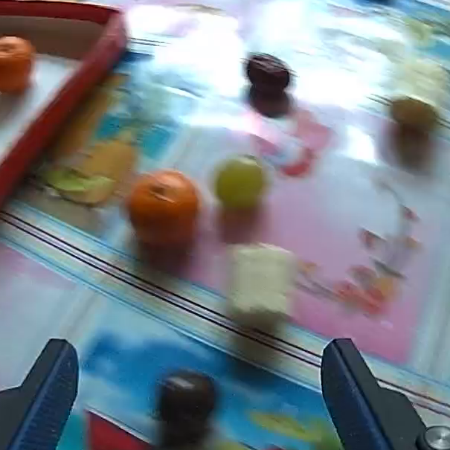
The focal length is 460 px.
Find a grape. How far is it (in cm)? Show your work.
Position in the image: (241, 181)
Edges: (240, 155), (240, 209)
Apparent size = 209 - 155 = 54 px
Actual size ≈ 2.3 cm
Distance from the camera = focal length × actual size / apparent size = 460 × 2.3 / 54 = 19.6 cm
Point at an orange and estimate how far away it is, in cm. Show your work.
Position in the image: (163, 201)
Edges: (163, 170), (163, 245)
Apparent size = 245 - 170 = 75 px
Actual size ≈ 3.1 cm
Distance from the camera = focal length × actual size / apparent size = 460 × 3.1 / 75 = 19.0 cm
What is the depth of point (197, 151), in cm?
22.9
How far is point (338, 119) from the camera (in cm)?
23.0
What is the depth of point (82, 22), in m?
0.276
